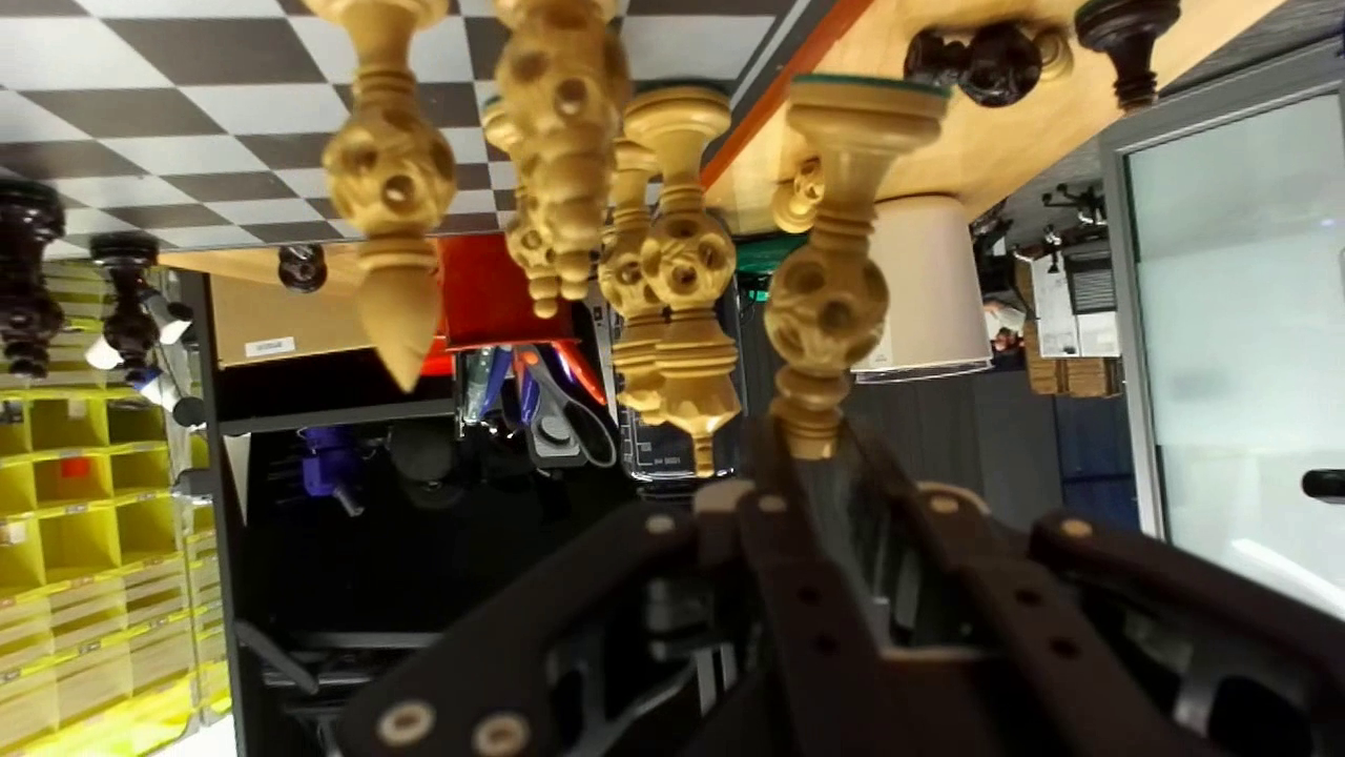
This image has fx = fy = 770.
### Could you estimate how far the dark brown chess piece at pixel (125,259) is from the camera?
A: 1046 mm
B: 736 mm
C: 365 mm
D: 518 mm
C: 365 mm

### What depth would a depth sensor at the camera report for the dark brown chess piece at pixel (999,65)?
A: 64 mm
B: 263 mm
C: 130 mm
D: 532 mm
B: 263 mm

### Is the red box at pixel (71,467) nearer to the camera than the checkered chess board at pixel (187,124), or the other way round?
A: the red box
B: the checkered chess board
B: the checkered chess board

